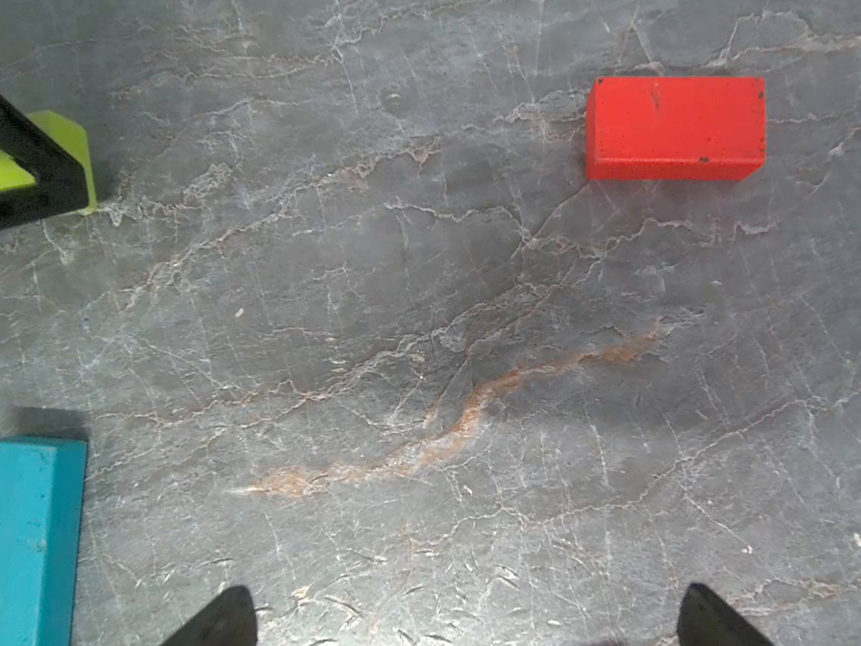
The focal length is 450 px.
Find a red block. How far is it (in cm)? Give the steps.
Location: (665, 127)
Edge pixels: (587, 128), (765, 128)
Apparent span = 765 - 587 = 178 px
Actual span ≈ 6.3 cm
Depth = focal length * actual span / apparent span = 450 * 6.3 / 178 = 15.9 cm
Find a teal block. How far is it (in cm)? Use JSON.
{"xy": [29, 482], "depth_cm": 16.3}
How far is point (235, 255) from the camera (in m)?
0.18
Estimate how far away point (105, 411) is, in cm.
17.8
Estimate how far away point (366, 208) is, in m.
0.18
